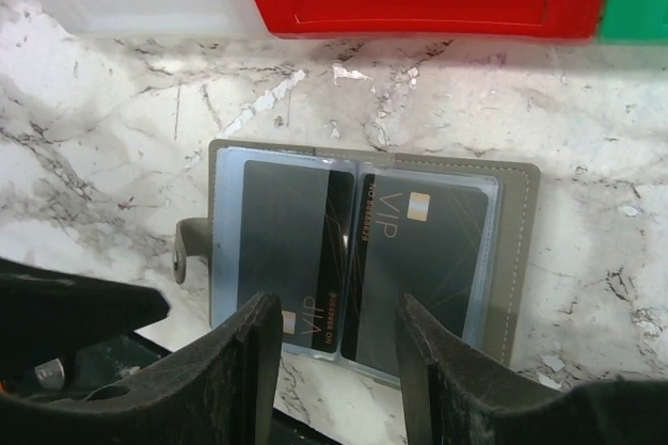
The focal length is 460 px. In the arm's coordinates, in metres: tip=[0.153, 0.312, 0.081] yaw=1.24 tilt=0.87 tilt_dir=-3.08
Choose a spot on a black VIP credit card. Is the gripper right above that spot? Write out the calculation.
Black VIP credit card: pixel (420, 222)
Going straight down, the gripper lands at: (394, 279)
Gap right in the picture ≈ 0.011 m
Gap up in the picture ≈ 0.025 m
Picture right, in the arm's axes = (cos(yaw), sin(yaw)) = (cos(1.24), sin(1.24)) = (0.325, 0.946)
Picture up, in the arm's axes = (-sin(yaw), cos(yaw)) = (-0.946, 0.325)
Move = gap right × picture right + gap up × picture up = 0.011 × (0.325, 0.946) + 0.025 × (-0.946, 0.325) = (-0.020, 0.019) m
Target = tip + move = (0.153, 0.312) + (-0.020, 0.019) = (0.133, 0.331) m
Length of the move = √((-0.020)² + 0.019²) = 0.028 m
Lined up (within 0.02 m)? 0.028 ≥ 0.02, so no
